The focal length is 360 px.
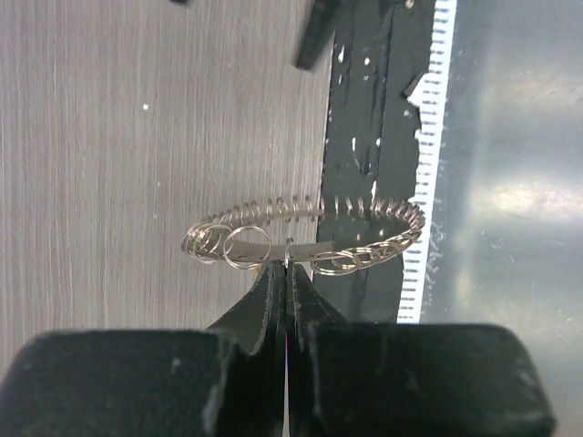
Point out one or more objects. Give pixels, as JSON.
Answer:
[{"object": "keyring", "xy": [369, 256]}]

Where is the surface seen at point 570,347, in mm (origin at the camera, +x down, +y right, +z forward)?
(153, 336, 427)

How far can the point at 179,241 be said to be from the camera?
383 mm

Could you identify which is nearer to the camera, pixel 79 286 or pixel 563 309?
pixel 79 286

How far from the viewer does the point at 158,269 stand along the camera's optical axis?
1.259 ft

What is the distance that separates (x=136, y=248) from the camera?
0.380 m

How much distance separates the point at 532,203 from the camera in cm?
40.6

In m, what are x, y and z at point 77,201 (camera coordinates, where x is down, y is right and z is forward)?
(-0.020, -0.224, 0.371)

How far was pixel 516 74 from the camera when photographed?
0.390 meters

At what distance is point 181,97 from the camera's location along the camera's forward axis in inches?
14.50

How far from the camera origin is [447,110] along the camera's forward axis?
0.389 metres

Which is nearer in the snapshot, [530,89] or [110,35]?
[110,35]

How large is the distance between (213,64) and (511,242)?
15.15 inches

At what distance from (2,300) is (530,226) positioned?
1.932ft

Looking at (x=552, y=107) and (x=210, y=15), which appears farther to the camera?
(x=552, y=107)

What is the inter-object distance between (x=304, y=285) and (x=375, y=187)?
302mm

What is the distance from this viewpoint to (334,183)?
1.274 ft

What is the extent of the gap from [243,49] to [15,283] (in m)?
0.344
